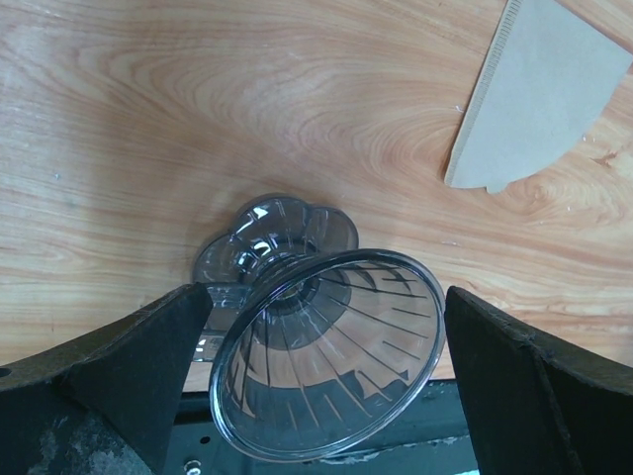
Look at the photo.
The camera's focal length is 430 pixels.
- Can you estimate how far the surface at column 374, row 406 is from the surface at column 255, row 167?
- 12.4cm
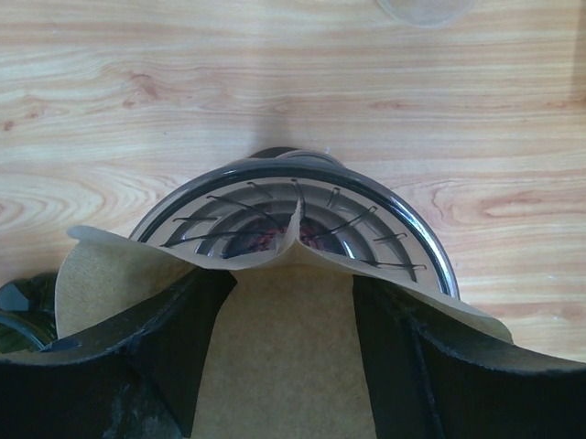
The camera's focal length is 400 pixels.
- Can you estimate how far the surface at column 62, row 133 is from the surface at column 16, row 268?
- 12.5cm
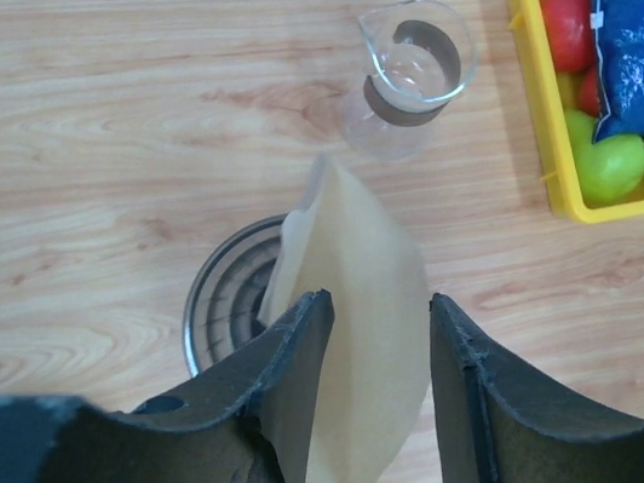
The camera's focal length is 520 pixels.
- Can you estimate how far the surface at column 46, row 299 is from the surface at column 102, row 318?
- 4.5cm
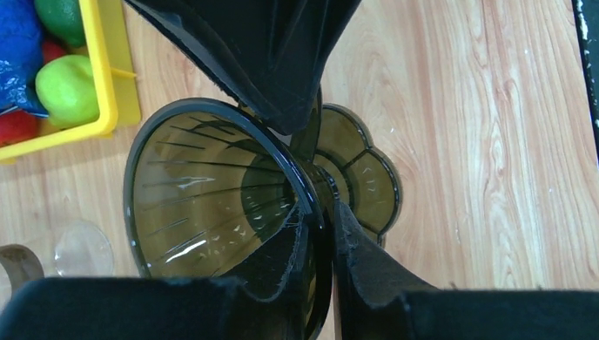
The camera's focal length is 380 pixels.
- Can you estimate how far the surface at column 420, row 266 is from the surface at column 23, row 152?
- 41.3cm
